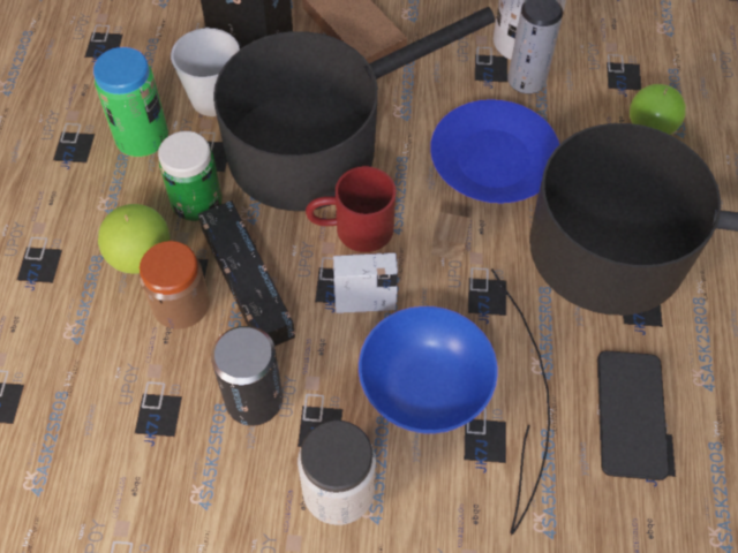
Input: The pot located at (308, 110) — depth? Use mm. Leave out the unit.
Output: 1289
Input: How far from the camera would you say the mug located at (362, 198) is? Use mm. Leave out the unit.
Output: 1200
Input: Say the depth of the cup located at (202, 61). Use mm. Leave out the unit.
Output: 1284
